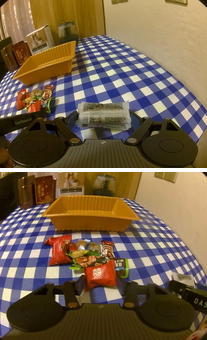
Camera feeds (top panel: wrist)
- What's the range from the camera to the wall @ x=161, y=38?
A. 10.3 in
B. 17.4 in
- A.
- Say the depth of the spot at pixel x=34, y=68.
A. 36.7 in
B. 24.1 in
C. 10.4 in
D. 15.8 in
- D.
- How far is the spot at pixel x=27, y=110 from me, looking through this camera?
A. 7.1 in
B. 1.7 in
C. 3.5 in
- A.
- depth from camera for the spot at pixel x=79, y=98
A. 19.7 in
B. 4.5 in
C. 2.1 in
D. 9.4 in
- D.
